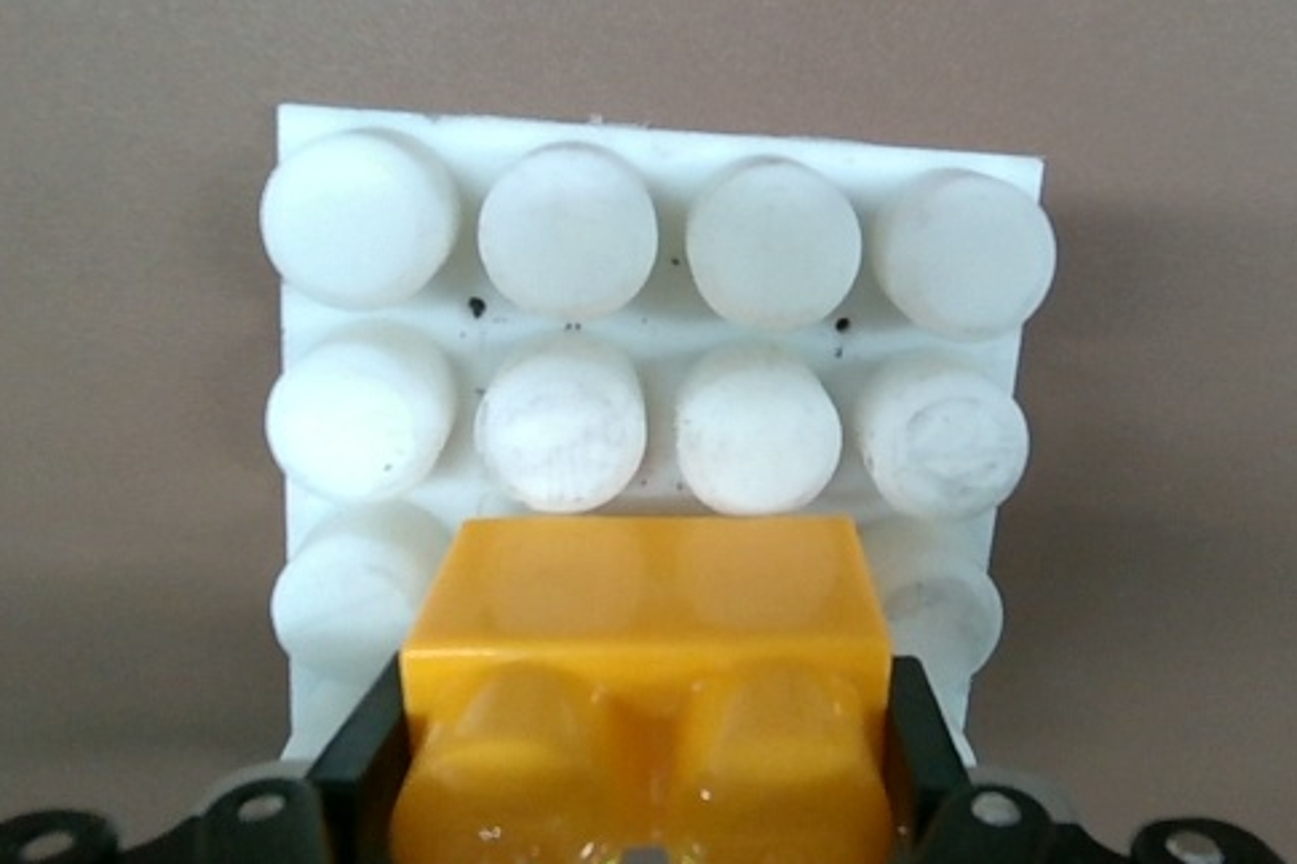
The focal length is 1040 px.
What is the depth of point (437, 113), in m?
0.17
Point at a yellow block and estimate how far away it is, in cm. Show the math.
Position in the image: (627, 683)
Endpoints: (410, 724), (881, 724)
Apparent span = 881 - 410 = 471 px
Real span ≈ 5.9 cm
Depth = focal length * real span / apparent span = 1040 * 5.9 / 471 = 13.0 cm
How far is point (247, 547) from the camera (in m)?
0.19
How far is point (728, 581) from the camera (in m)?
0.14
